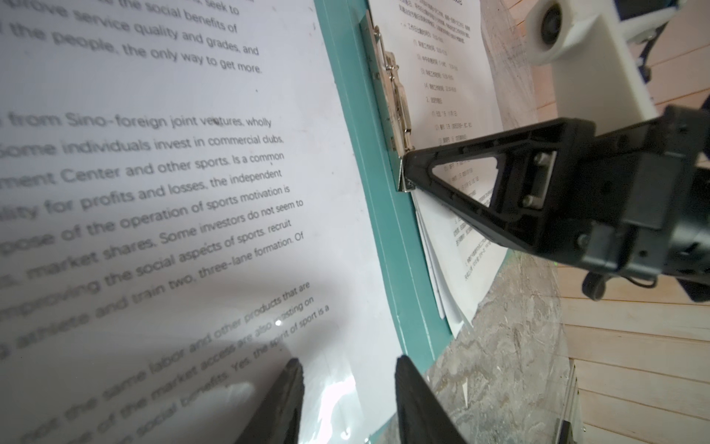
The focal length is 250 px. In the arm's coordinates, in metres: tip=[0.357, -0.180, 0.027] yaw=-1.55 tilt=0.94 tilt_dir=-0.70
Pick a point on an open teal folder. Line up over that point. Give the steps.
Open teal folder: at (392, 238)
Where the gripper would land: (320, 362)
Offset right in the picture ≈ 0.050 m
Offset up in the picture ≈ 0.055 m
Picture right, in the arm's axes = (cos(yaw), sin(yaw)) = (cos(-1.55), sin(-1.55)) = (0.021, -1.000)
Picture up, in the arm's axes = (-sin(yaw), cos(yaw)) = (1.000, 0.021)
Move = offset right * picture right + offset up * picture up = 0.050 * (0.021, -1.000) + 0.055 * (1.000, 0.021) = (0.056, -0.049) m
New position = tip + move = (0.357, -0.180) + (0.056, -0.049) = (0.413, -0.229) m
Distance to move = sqrt(0.056^2 + (-0.049)^2) = 0.074 m
Lined up already (within 0.02 m)? 0.074 >= 0.02, so no
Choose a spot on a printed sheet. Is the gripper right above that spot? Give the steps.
Printed sheet: at (154, 192)
Where the gripper would land: (320, 362)
Offset right in the picture ≈ -0.063 m
Offset up in the picture ≈ 0.056 m
Picture right, in the arm's axes = (cos(yaw), sin(yaw)) = (cos(-1.55), sin(-1.55)) = (0.021, -1.000)
Picture up, in the arm's axes = (-sin(yaw), cos(yaw)) = (1.000, 0.021)
Move = offset right * picture right + offset up * picture up = -0.063 * (0.021, -1.000) + 0.056 * (1.000, 0.021) = (0.055, 0.064) m
New position = tip + move = (0.357, -0.180) + (0.055, 0.064) = (0.412, -0.116) m
Distance to move = sqrt(0.055^2 + 0.064^2) = 0.084 m
Lined up (within 0.02 m)? 0.084 >= 0.02, so no
